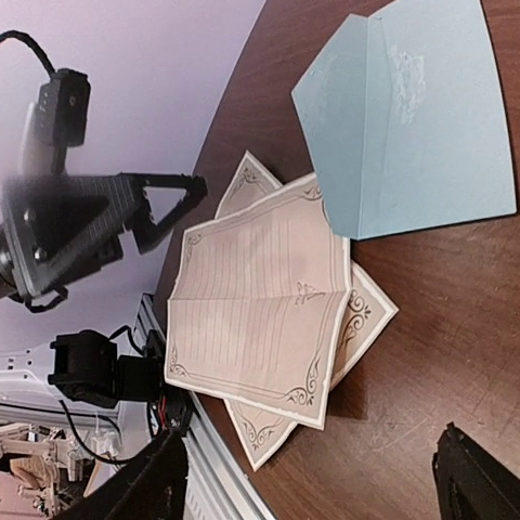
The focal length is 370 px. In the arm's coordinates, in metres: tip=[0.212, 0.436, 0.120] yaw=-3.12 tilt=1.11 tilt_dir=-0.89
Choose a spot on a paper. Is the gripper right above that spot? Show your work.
Paper: at (258, 302)
Going straight down, the gripper lands at: (482, 417)
Gap right in the picture ≈ -0.188 m
Gap up in the picture ≈ 0.099 m
Picture right, in the arm's axes = (cos(yaw), sin(yaw)) = (cos(-3.12), sin(-3.12)) = (-1.000, -0.022)
Picture up, in the arm's axes = (-sin(yaw), cos(yaw)) = (0.022, -1.000)
Move = gap right * picture right + gap up * picture up = -0.188 * (-1.000, -0.022) + 0.099 * (0.022, -1.000) = (0.190, -0.095) m
Target = tip + move = (0.212, 0.436) + (0.190, -0.095) = (0.402, 0.341) m
Distance to move = sqrt(0.190^2 + (-0.095)^2) = 0.212 m
Lined up (within 0.02 m)? 0.212 >= 0.02, so no
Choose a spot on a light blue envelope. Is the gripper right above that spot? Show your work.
Light blue envelope: at (400, 107)
Going straight down, the gripper lands at: (482, 417)
Gap right in the picture ≈ -0.019 m
Gap up in the picture ≈ 0.201 m
Picture right, in the arm's axes = (cos(yaw), sin(yaw)) = (cos(-3.12), sin(-3.12)) = (-1.000, -0.022)
Picture up, in the arm's axes = (-sin(yaw), cos(yaw)) = (0.022, -1.000)
Move = gap right * picture right + gap up * picture up = -0.019 * (-1.000, -0.022) + 0.201 * (0.022, -1.000) = (0.023, -0.201) m
Target = tip + move = (0.212, 0.436) + (0.023, -0.201) = (0.235, 0.235) m
Distance to move = sqrt(0.023^2 + (-0.201)^2) = 0.202 m
Lined up (within 0.02 m)? 0.202 >= 0.02, so no
